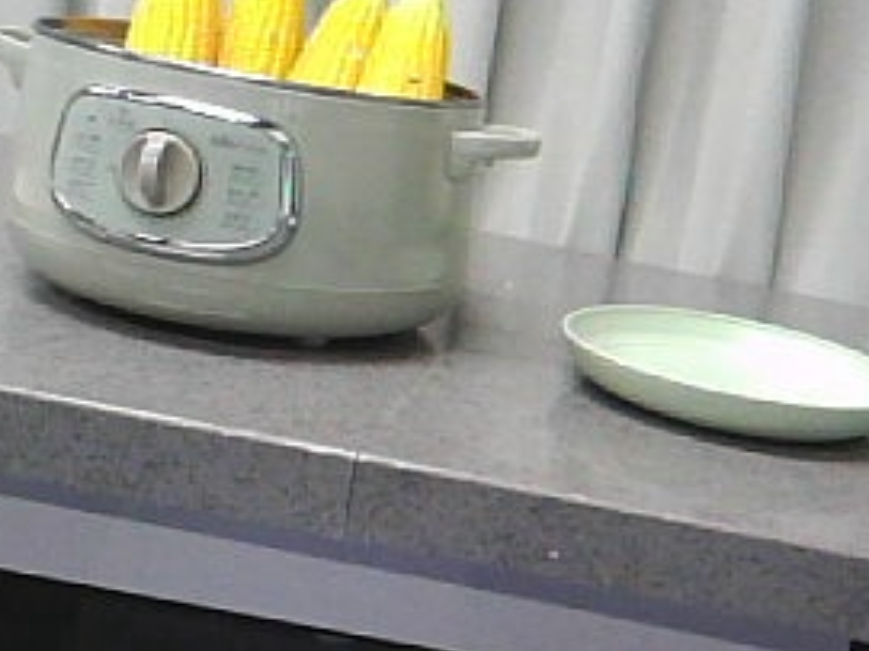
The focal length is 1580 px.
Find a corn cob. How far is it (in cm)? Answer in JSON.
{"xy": [264, 27], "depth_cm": 92.0}
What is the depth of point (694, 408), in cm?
79.7
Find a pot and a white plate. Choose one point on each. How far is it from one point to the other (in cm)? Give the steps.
Pot: at (190, 194), depth ≈ 75.3 cm
White plate: at (790, 408), depth ≈ 79.3 cm
Gap in the image plane ≈ 30.6 cm
Depth gap = 79.3 - 75.3 = 4.0 cm
Total distance = √(gap in the image plane² + depth gap²) = √(30.6² + 4.0²) = 30.9 cm
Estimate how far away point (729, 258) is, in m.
1.290
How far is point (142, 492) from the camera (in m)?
0.682
